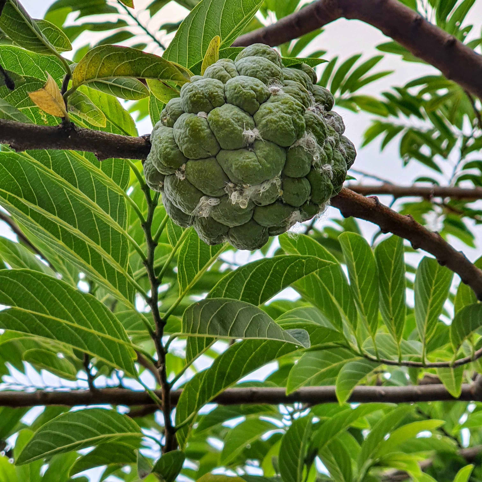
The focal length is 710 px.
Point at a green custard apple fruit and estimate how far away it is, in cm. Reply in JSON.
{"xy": [249, 150], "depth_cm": 26.7}
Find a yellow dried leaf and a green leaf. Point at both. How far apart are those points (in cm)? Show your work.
Yellow dried leaf: pixel (49, 98), depth: about 27.0 cm
Green leaf: pixel (236, 322), depth: about 31.1 cm
Difference across the image: about 11.5 cm
Depth difference = 31.1 - 27.0 = 4.1 cm
Straight-line distance = sqrt(difference across the image^2 + depth difference^2) = sqrt(11.5^2 + 4.1^2) = 12.2 cm
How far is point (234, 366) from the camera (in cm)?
36.3
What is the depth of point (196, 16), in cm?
33.2
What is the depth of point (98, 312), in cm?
35.0
